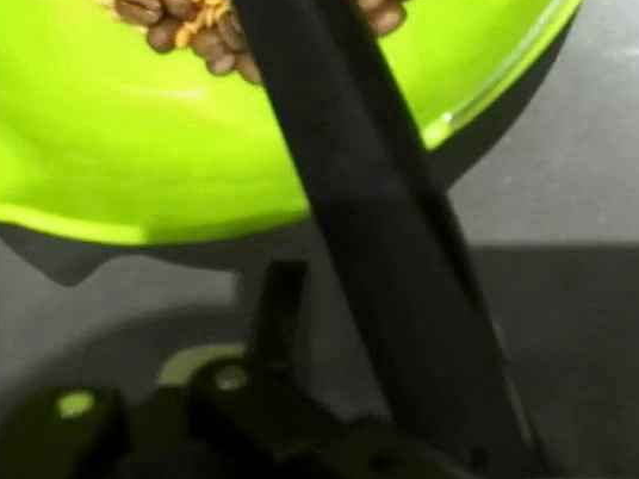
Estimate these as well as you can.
depth at the spot at x=11, y=67: 21 cm
depth at the spot at x=426, y=190: 14 cm
depth at the spot at x=630, y=185: 21 cm
depth at the spot at x=616, y=50: 21 cm
